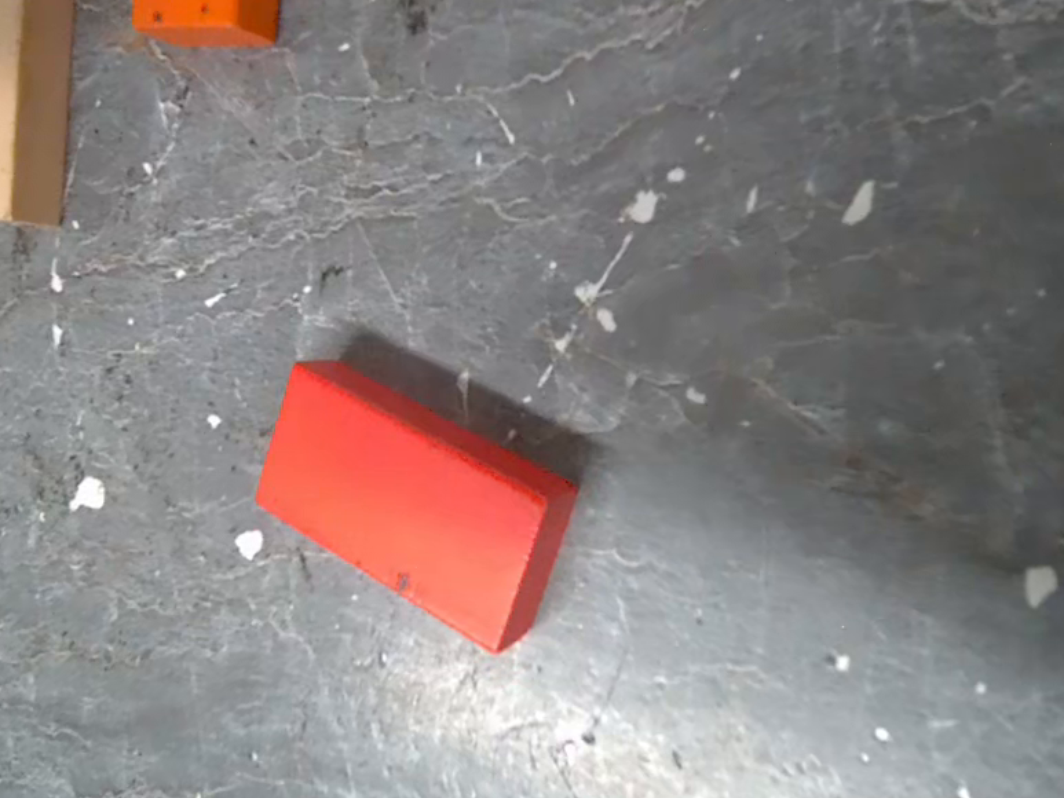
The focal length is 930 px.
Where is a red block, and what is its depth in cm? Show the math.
Position in the image: (413, 502)
Edges: (370, 577), (451, 422)
Size in the image = √((451 − 370)² + (577 − 422)²) = 175 px
Physical size ≈ 3.2 cm
Depth = focal length × physical size ÷ size in the image = 930 × 3.2 ÷ 175 = 17.0 cm
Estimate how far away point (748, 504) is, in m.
0.162
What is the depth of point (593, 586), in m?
0.175
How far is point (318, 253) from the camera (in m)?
0.199
